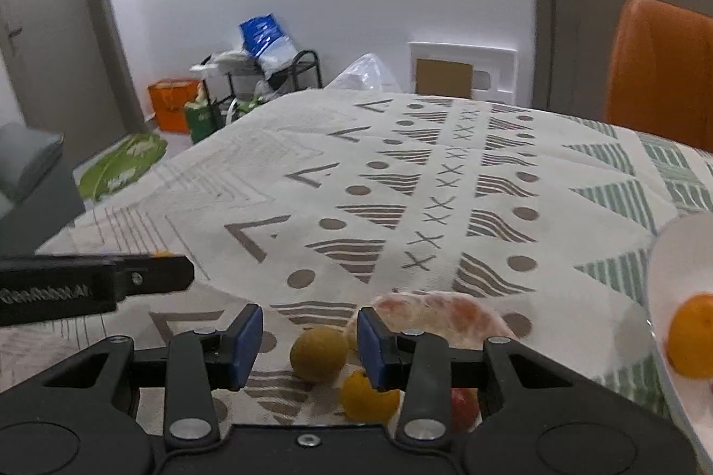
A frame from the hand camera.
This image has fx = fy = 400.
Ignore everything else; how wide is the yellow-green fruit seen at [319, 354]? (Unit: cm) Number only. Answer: 2.4
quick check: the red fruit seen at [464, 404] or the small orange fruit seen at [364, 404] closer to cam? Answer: red fruit
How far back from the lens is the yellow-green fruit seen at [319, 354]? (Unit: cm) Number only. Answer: 17.1
